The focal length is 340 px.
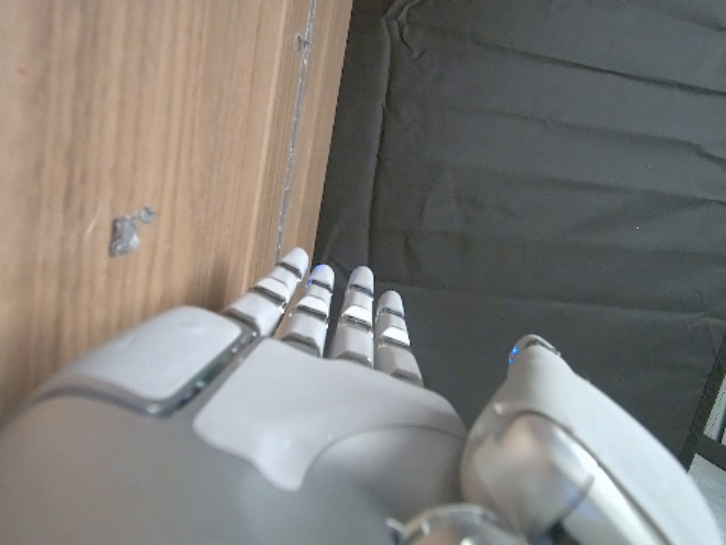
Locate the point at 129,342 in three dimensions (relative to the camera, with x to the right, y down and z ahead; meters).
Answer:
(-0.046, 0.013, 0.068)

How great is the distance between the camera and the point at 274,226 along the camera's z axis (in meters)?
0.304

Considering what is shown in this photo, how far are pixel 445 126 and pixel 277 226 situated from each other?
0.377 m

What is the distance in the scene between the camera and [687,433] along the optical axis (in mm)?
643

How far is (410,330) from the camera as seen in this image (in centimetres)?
60.7

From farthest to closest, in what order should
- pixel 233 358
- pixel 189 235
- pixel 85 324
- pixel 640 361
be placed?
pixel 640 361 > pixel 189 235 > pixel 85 324 > pixel 233 358

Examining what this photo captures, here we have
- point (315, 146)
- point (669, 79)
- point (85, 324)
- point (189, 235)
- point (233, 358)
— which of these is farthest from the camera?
point (669, 79)

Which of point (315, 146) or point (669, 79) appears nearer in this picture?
point (315, 146)

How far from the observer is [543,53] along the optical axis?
543mm

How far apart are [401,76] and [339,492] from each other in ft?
1.968

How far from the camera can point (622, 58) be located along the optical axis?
54.1 cm

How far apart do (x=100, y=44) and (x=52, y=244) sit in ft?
0.169

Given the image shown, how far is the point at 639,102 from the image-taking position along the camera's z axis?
550mm

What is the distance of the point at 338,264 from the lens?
59.7cm

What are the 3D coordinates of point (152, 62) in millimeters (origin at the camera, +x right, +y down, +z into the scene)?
(-70, -64, 118)

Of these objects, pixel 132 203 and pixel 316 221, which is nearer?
pixel 132 203

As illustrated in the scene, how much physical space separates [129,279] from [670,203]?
30.96 inches

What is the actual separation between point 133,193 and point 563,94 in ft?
2.116

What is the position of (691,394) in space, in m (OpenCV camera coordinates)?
(0.664, 0.227, 0.633)

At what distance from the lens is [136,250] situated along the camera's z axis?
0.125m

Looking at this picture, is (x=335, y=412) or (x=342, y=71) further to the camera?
(x=342, y=71)

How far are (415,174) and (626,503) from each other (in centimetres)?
56.0

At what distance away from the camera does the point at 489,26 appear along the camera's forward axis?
53.9cm
